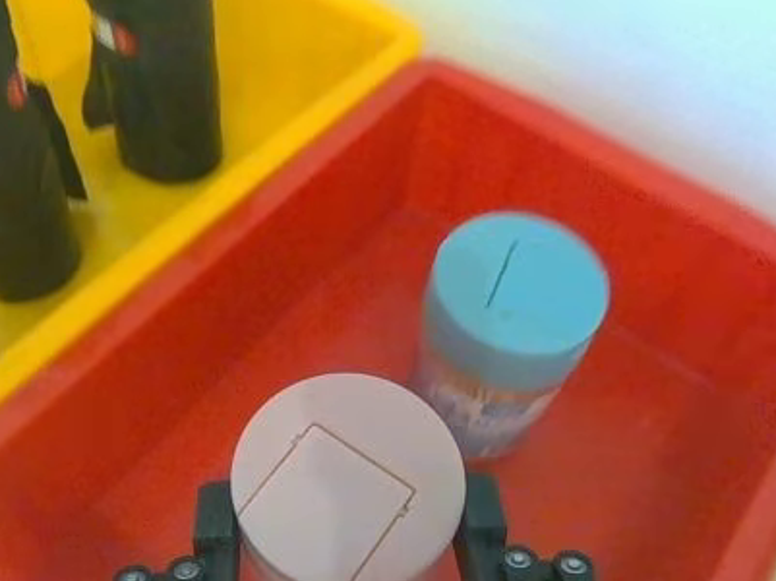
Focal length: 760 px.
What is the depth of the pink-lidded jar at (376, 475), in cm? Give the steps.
Physical size ≈ 4.9 cm
Opposite edges: (254, 558), (448, 427)
Apparent size = √((448 − 254)² + (558 − 427)²) = 234 px
Distance from the camera = focal length × physical size ÷ apparent size = 760 × 4.9 ÷ 234 = 15.9 cm
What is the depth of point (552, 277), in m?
0.209
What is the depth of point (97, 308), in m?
0.216
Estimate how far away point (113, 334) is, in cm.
21.4
